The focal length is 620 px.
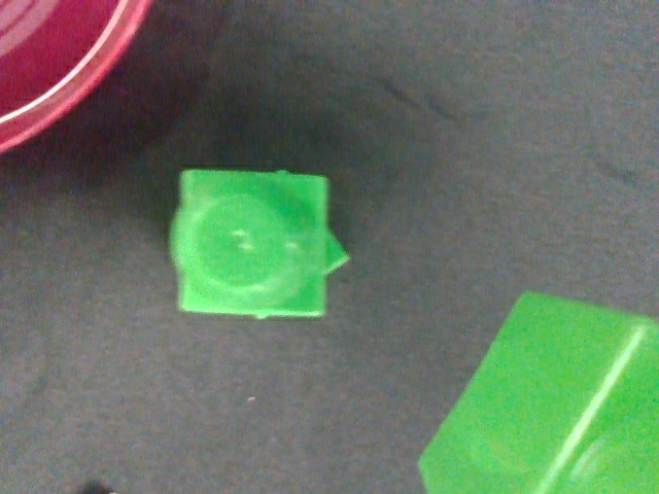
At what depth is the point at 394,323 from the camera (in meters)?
0.210

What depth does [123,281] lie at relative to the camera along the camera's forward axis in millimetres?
212

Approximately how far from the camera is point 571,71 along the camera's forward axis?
208mm

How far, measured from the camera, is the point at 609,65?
0.207 metres

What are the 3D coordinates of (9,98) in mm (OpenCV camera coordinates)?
(-106, -49, 208)

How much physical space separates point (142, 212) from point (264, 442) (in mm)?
87

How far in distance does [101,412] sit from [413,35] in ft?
0.536

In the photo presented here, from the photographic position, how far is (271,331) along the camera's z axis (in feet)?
0.691

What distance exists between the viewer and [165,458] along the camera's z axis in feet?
0.694

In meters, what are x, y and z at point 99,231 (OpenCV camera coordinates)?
(-0.078, -0.006, 0.212)

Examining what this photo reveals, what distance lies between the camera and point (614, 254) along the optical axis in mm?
208

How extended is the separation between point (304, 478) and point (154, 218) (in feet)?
0.329

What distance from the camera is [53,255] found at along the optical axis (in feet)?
0.696

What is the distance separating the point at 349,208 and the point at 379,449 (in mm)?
81

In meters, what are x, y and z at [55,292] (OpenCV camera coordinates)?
(-0.093, 0.015, 0.212)

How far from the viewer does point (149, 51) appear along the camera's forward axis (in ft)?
0.692

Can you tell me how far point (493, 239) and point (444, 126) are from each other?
4.1 centimetres

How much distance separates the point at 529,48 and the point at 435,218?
6.4 cm
